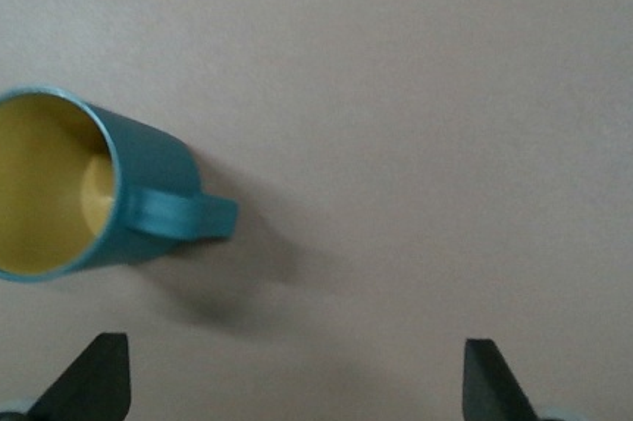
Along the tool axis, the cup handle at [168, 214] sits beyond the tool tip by 0.077 m.
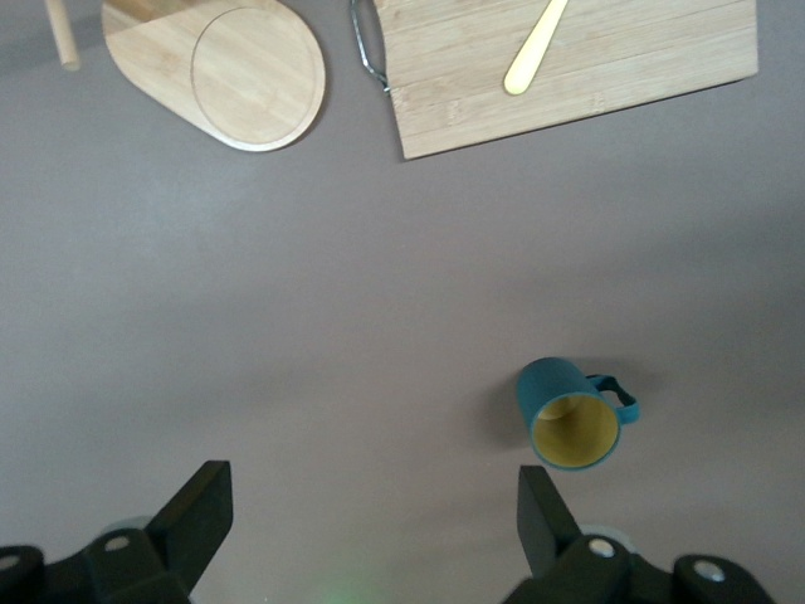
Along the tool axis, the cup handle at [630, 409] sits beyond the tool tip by 0.290 m.
